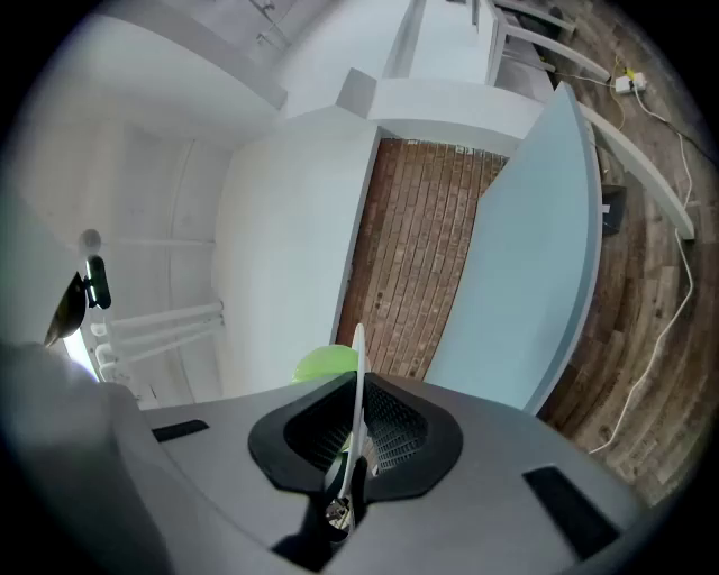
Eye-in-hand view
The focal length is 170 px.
Is the point at (392, 282) further back in the scene than the point at (228, 257)?
=> No
depth of the point at (242, 179)
No need to be exact.
=> 119 cm from the camera.
How far away from the viewer does the point at (233, 286) sit? No need to be exact.
=> The point at (233, 286) sits about 132 cm away.
Give the 3D distance separating the point at (233, 286) and the point at (392, 282). No need to be exact.
=> ~138 cm
The point at (411, 136) is how far from the camera? No need to be exact.
=> Estimated at 83 cm.
Please determine how far apart the point at (242, 179) and the point at (411, 136) are. No need to be exact.
=> Best guess: 144 cm.
Guess how far the point at (224, 243) is from the lens. No need to be exact.
=> 133 cm or so.
What's the z-distance of the point at (245, 191) from the camera? No need to be exact.
=> Approximately 118 cm.
